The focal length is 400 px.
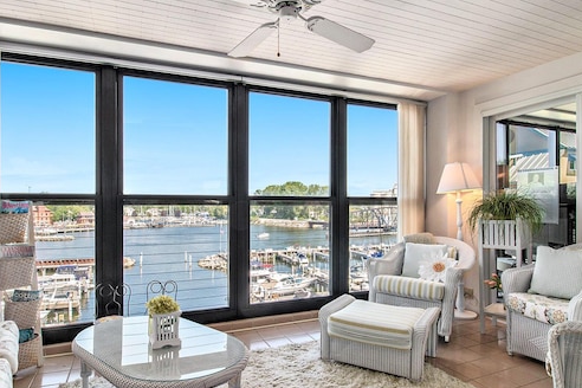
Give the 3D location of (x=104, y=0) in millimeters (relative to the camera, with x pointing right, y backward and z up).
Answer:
(-1227, -2695, 1269)

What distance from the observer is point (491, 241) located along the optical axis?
13.1 feet

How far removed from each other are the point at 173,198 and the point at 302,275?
5.41 feet

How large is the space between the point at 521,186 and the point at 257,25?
10.4ft

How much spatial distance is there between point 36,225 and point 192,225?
1319 millimetres

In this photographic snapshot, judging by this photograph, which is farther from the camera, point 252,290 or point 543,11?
point 252,290

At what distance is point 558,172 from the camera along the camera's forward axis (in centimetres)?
385

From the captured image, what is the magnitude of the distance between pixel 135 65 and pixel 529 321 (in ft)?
12.8

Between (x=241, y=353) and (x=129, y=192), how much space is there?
2240mm

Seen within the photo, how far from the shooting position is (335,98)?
4673 millimetres

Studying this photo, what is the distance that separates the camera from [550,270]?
3.17 m

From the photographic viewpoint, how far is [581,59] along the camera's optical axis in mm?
3598

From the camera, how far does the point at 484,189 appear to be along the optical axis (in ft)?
14.7

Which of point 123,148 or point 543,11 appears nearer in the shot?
point 543,11

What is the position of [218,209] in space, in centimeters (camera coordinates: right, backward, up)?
(-75, -408, -17)

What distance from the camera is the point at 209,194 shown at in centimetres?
404

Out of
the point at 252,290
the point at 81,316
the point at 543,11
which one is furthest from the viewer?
the point at 252,290

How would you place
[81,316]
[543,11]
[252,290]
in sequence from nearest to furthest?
[543,11] < [81,316] < [252,290]

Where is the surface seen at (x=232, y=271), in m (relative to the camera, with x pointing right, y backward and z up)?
(-0.60, -4.07, -0.80)

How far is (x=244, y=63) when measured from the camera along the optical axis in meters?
3.78

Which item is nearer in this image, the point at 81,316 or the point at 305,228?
the point at 81,316

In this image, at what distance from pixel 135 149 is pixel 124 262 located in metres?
1.05

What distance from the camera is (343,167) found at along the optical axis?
4.64 metres
